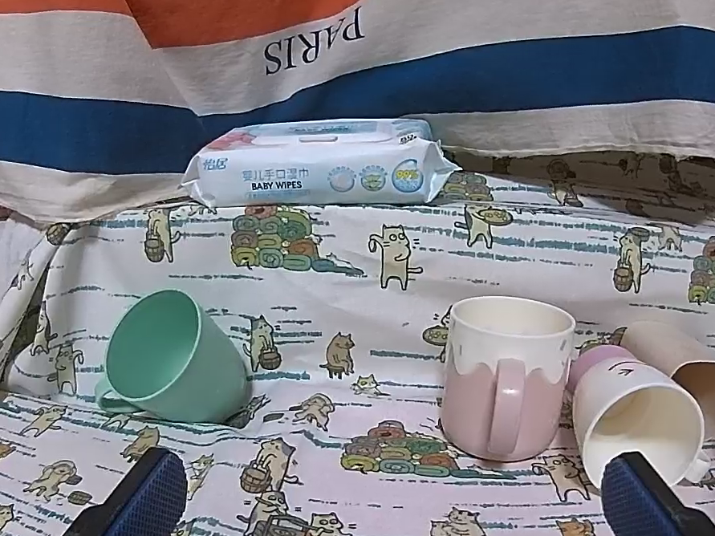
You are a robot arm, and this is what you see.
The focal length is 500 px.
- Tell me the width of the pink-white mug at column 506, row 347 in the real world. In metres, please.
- 0.077 m wide.
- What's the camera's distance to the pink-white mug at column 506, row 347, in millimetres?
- Estimated at 285 mm.
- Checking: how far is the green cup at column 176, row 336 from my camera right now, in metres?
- Maybe 0.369 m.
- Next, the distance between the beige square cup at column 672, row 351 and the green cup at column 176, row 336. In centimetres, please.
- ~39.0 cm
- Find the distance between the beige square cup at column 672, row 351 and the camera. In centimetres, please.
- About 33.9 cm from the camera.
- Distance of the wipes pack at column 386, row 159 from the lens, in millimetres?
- Maybe 369 mm.
